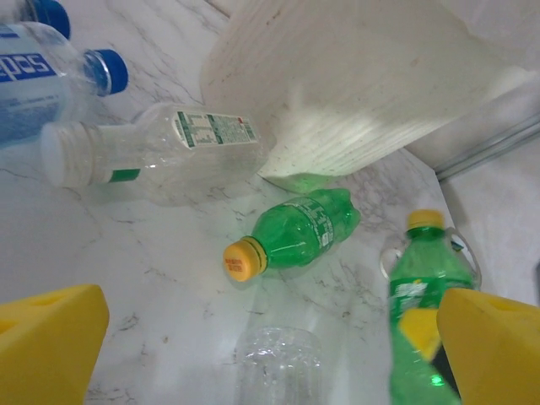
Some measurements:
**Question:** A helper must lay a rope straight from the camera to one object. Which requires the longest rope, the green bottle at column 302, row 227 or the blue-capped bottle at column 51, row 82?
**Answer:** the green bottle

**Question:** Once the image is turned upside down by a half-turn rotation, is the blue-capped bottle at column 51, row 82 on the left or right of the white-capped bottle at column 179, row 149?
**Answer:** right

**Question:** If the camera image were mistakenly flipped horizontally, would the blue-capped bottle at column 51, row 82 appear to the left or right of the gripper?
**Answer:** right

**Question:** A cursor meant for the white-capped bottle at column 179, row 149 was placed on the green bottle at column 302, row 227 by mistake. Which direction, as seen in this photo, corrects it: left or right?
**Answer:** left

